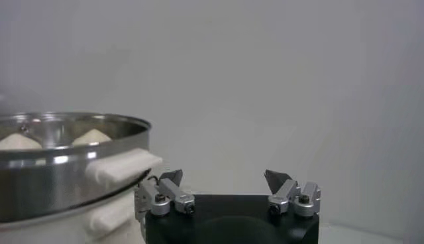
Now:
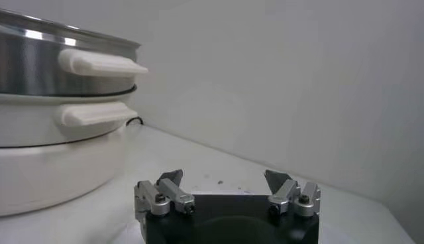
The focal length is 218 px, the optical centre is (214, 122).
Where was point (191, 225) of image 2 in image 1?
on the gripper
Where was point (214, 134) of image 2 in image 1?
[227, 184]
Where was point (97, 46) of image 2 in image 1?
[115, 148]
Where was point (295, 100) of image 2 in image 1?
[301, 145]
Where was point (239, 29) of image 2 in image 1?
[237, 84]
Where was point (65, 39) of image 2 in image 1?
[88, 153]
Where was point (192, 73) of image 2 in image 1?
[198, 128]
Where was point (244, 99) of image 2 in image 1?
[251, 148]
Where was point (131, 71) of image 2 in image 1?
[147, 166]
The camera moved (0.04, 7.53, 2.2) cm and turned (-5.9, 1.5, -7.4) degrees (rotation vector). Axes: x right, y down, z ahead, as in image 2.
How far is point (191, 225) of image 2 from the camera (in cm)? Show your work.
Same point in image 1: it moves with the camera, so can't triangulate
Depth: about 13.1 cm
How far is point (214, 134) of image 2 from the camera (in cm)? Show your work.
Same point in image 1: (227, 184)
Lens distortion: small
Corrected for the turn = (227, 184) rotated by (5.9, -1.5, 7.4) degrees = (215, 161)
Disparity in y = 161 - 134 = 27 px
Pixels from centre = 161 - 122 = 39 px
Depth = (focal length * move down - pixels from centre * move ahead) / disparity = (218 * 7.53 - 39 * 2.2) / 27 = (1641.54 - 85.8) / 27 = 1555.74 / 27 = 57.6 cm
